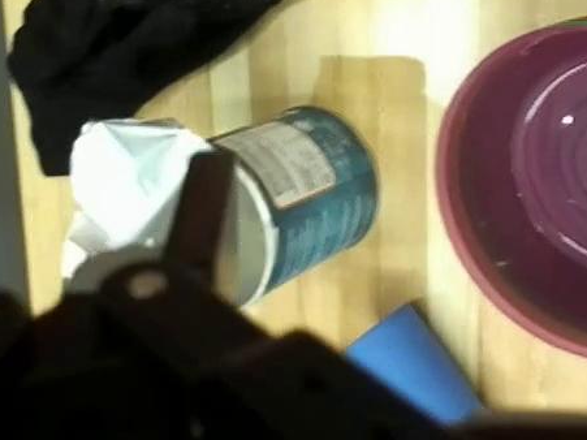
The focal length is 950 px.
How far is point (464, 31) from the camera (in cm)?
42.1
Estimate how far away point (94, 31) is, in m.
0.502
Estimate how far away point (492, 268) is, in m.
0.358
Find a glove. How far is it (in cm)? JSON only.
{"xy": [137, 12], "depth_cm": 49.2}
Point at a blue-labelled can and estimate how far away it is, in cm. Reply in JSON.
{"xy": [305, 198], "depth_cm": 41.1}
